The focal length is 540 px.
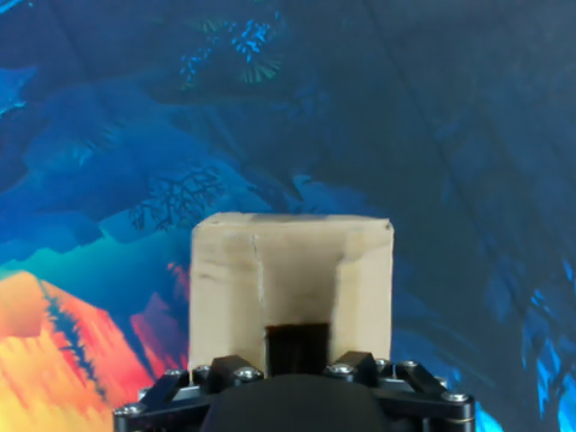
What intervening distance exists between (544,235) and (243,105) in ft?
0.883

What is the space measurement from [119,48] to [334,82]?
0.558ft

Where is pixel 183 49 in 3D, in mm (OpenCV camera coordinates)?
(-82, -130, 430)

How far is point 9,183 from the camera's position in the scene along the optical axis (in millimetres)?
426

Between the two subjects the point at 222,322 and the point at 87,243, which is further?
the point at 87,243

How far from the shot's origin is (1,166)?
0.425 m

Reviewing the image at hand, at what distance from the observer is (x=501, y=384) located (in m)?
0.448

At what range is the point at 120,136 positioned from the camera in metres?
0.429

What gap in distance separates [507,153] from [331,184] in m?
0.146

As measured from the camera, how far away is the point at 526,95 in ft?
1.453

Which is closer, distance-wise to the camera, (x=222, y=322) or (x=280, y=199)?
(x=222, y=322)

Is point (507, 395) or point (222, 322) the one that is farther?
point (507, 395)

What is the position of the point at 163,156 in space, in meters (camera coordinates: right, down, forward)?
(-0.098, -0.047, 0.431)

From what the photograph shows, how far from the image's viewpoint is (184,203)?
43.2cm

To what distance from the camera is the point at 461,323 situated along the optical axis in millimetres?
445

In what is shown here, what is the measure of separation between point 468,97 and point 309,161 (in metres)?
0.140

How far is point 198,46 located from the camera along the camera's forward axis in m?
0.431

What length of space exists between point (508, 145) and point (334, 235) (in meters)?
0.265

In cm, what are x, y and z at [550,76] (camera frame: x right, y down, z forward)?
(21.5, -11.4, 44.3)

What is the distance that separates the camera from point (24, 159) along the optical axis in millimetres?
426

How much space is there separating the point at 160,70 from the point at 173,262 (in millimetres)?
151
